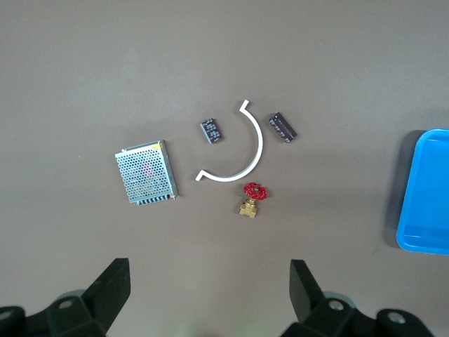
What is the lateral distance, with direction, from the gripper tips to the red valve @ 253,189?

0.066 meters right.

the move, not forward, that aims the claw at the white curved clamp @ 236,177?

0.029 meters right, 0.014 meters up.

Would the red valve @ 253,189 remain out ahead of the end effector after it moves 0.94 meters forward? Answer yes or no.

No.

